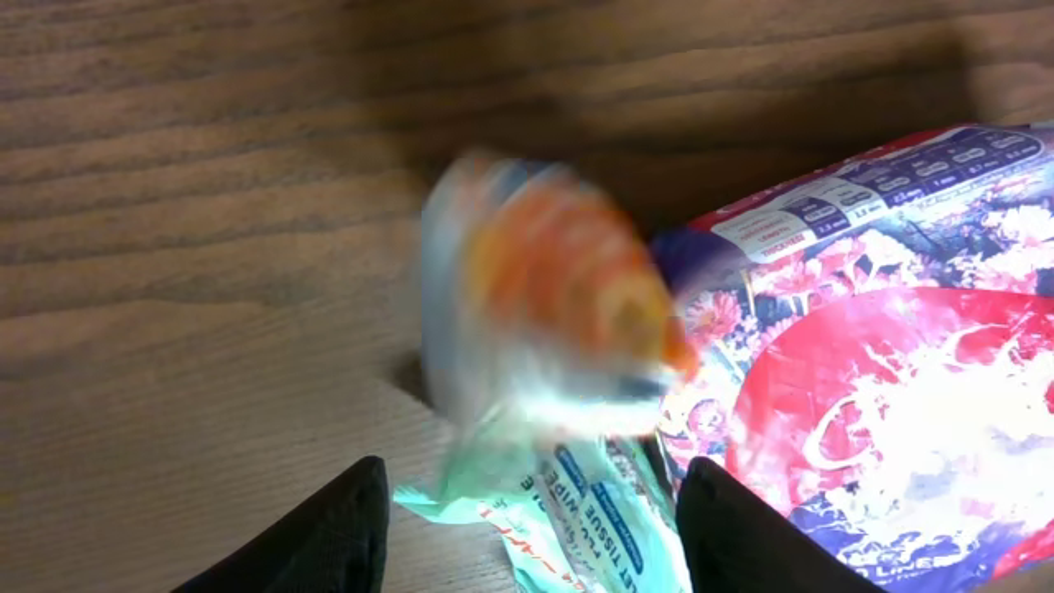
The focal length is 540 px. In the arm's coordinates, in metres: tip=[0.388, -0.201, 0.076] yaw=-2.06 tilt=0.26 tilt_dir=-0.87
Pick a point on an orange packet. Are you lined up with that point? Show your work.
Orange packet: pixel (552, 289)
Spot straight below the gripper: (506, 372)
Gap right in the picture ~ 0.013 m
Gap up in the picture ~ 0.024 m
Picture right, in the arm's axes = (cos(yaw), sin(yaw)) = (cos(-2.06), sin(-2.06)) = (-0.470, -0.883)
Picture up, in the arm's axes = (-sin(yaw), cos(yaw)) = (0.883, -0.470)
Move = gap right * picture right + gap up * picture up = 0.013 * (-0.470, -0.883) + 0.024 * (0.883, -0.470) = (0.015, -0.023) m
New position = tip + move = (0.388, -0.201) + (0.015, -0.023) = (0.403, -0.224) m
Distance to move = sqrt(0.015**2 + (-0.023)**2) = 0.027 m
Lined up (within 0.02 m)? 0.027 >= 0.02, so no
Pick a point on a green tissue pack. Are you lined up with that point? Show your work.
Green tissue pack: pixel (577, 519)
Spot straight below the gripper: (506, 372)
Gap right in the picture ~ 0.018 m
Gap up in the picture ~ -0.034 m
Picture right, in the arm's axes = (cos(yaw), sin(yaw)) = (cos(-2.06), sin(-2.06)) = (-0.470, -0.883)
Picture up, in the arm's axes = (-sin(yaw), cos(yaw)) = (0.883, -0.470)
Move = gap right * picture right + gap up * picture up = 0.018 * (-0.470, -0.883) + (-0.034) * (0.883, -0.470) = (-0.038, 0.000) m
New position = tip + move = (0.388, -0.201) + (-0.038, 0.000) = (0.350, -0.201) m
Distance to move = sqrt((-0.038)**2 + 0.000**2) = 0.038 m
Lined up (within 0.02 m)? 0.038 >= 0.02, so no
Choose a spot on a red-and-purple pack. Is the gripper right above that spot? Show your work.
Red-and-purple pack: pixel (890, 363)
Spot straight below the gripper: (506, 372)
Gap right in the picture ~ 0.089 m
Gap up in the picture ~ 0.012 m
Picture right, in the arm's axes = (cos(yaw), sin(yaw)) = (cos(-2.06), sin(-2.06)) = (-0.470, -0.883)
Picture up, in the arm's axes = (-sin(yaw), cos(yaw)) = (0.883, -0.470)
Move = gap right * picture right + gap up * picture up = 0.089 * (-0.470, -0.883) + 0.012 * (0.883, -0.470) = (-0.031, -0.084) m
New position = tip + move = (0.388, -0.201) + (-0.031, -0.084) = (0.357, -0.285) m
Distance to move = sqrt((-0.031)**2 + (-0.084)**2) = 0.090 m
Lined up (within 0.02 m)? 0.090 >= 0.02, so no
